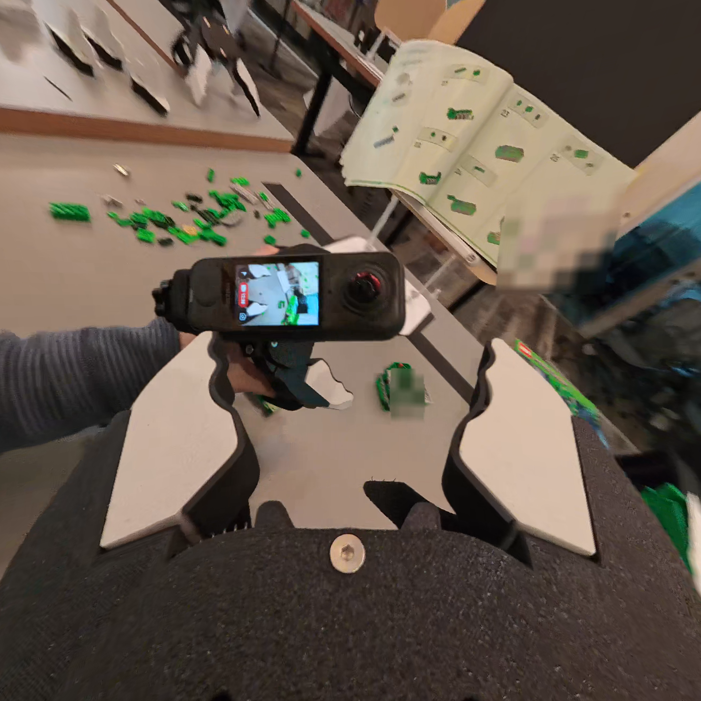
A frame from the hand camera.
| sensor-to-point at [131, 298] distance | 1 foot |
| the point at [343, 103] distance from lens | 7 feet |
| more remote of the open instruction booklet @ [474, 140] and the point at [585, 406] | the point at [585, 406] |
| straight-line distance the point at [654, 222] to the open instruction booklet @ [474, 140] | 12 feet |
| far object the point at [654, 222] vs the point at [308, 151] | the point at [654, 222] |
| the point at [674, 437] distance to camera | 8 feet |
| measured distance the point at [674, 437] to the point at [131, 298] | 13 feet |
| distance the point at [466, 173] to the point at [343, 103] | 8 feet |
